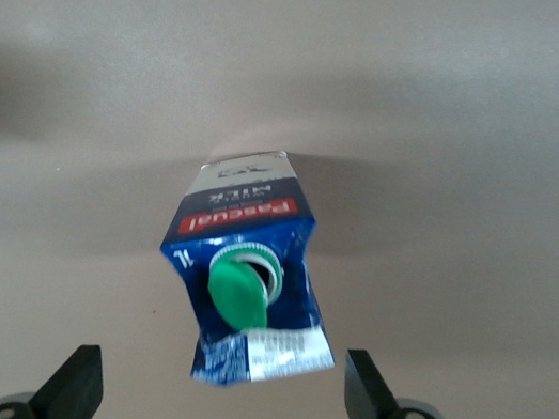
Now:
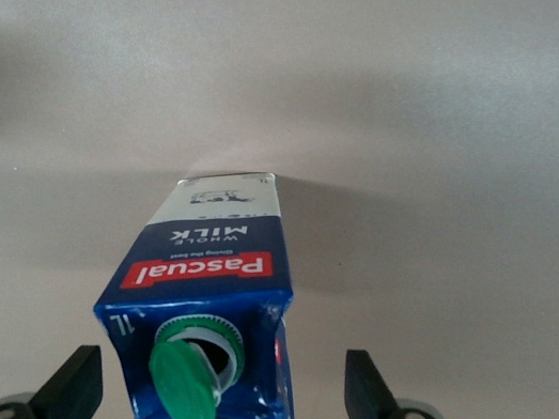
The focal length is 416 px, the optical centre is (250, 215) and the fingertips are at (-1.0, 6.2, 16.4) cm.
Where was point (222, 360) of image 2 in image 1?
[266, 275]
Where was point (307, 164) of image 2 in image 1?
[314, 140]
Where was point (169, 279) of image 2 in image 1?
[215, 224]
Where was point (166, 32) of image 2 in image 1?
[181, 36]
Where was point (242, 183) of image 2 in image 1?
[259, 159]
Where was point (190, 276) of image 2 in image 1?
[232, 220]
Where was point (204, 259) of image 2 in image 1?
[240, 208]
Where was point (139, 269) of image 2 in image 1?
[189, 220]
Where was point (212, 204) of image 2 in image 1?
[237, 176]
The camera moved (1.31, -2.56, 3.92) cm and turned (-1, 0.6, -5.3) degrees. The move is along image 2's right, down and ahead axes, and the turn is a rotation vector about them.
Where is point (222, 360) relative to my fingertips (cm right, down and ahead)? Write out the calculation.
Match in image 1: (266, 275)
Lens distortion: small
Without the rotation = (266, 275) rotated by (1, -0.6, 5.3) degrees = (256, 269)
Disparity in y = 269 − 360 = -91 px
Pixels from centre = 269 − 215 = 54 px
Depth = (focal length × move down − pixels from centre × move ahead) / disparity = (416 × (-2.56) − 54 × 3.92) / (-91) = (-1064.96 − 211.68) / (-91) = -1276.64 / (-91) = 14.0 cm
Right of the camera = (x − centre x) × depth / focal length = (222 − 250) × 14.0 / 416 = -0.9 cm
Down from the camera = (y − centre y) × depth / focal length = (360 − 215) × 14.0 / 416 = 4.9 cm
Offset = (right, down, depth) − fingertips = (-0.9, 4.9, 14.0) − (-1.0, 6.2, 16.4) = (0.1, -1.3, -2.4) cm
Between the fingers? maybe
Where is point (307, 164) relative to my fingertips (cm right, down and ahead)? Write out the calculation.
Match in image 1: (314, 140)
Lens distortion: small
Without the rotation = (314, 140) rotated by (1, -0.6, 5.3) degrees = (317, 139)
Disparity in y = 139 − 164 = -25 px
Pixels from centre = 139 − 215 = -76 px
Depth = (focal length × move down − pixels from centre × move ahead) / disparity = (416 × (-2.56) − (-76) × 3.92) / (-25) = (-1064.96 − (-297.92)) / (-25) = -767.04 / (-25) = 30.7 cm
Right of the camera = (x − centre x) × depth / focal length = (307 − 250) × 30.7 / 416 = 4.2 cm
Down from the camera = (y − centre y) × depth / focal length = (164 − 215) × 30.7 / 416 = -3.8 cm
Offset = (right, down, depth) − fingertips = (4.2, -3.8, 30.7) − (-1.0, 6.2, 16.4) = (5.2, -10.0, 14.3) cm
Between the fingers? no
